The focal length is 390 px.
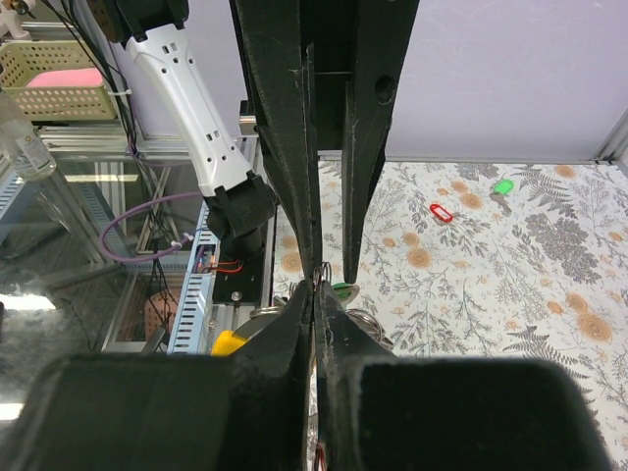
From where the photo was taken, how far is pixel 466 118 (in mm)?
784

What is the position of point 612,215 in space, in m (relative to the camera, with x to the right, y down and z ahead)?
(0.542, -0.045, 0.697)

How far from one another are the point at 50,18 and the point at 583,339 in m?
1.466

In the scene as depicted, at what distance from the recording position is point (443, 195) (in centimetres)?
71.5

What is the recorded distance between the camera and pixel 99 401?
3.2 centimetres

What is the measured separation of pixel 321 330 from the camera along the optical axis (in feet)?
0.311

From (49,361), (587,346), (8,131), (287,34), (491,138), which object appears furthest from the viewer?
(491,138)

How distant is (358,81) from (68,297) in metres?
0.584

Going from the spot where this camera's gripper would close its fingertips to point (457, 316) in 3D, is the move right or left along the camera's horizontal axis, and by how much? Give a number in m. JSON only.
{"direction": "right", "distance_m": 0.203}

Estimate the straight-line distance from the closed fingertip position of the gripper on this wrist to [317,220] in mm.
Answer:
27

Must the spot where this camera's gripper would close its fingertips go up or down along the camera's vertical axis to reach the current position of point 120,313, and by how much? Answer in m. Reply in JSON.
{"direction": "down", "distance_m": 0.087}

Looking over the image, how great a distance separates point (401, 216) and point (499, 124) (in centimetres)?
32.8

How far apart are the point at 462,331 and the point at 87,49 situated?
2.460 ft

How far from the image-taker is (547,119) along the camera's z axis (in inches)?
30.98

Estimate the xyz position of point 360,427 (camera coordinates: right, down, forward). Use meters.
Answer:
(0.004, 0.015, 0.031)

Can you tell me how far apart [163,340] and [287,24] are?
0.489m

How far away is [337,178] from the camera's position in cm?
73.9

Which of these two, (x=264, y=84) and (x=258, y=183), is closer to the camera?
(x=264, y=84)

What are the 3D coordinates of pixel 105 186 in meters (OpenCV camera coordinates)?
(-0.405, -0.101, 0.729)

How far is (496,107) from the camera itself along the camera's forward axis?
765 mm

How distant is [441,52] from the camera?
0.681 metres

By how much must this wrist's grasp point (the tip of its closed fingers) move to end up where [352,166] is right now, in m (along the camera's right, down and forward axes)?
(0.014, -0.047, 0.000)

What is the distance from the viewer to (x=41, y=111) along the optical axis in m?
0.821

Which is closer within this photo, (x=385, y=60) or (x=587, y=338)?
(x=385, y=60)

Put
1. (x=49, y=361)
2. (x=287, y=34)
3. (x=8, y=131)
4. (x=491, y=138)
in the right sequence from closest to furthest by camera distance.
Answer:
(x=287, y=34) → (x=49, y=361) → (x=8, y=131) → (x=491, y=138)

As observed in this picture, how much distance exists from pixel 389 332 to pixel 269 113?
1.462 ft

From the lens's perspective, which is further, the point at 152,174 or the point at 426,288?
the point at 152,174
